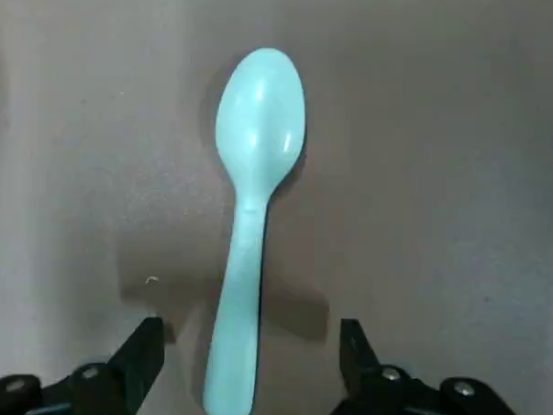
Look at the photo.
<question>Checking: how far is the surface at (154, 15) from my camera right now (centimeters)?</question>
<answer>13.3</answer>
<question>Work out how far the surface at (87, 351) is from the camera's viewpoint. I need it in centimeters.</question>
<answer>15.4</answer>
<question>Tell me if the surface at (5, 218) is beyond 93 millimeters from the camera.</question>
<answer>yep</answer>
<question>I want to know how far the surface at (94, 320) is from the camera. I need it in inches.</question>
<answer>6.0</answer>
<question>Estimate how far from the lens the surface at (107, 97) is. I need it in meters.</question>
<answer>0.137</answer>
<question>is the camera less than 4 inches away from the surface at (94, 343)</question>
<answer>nope</answer>
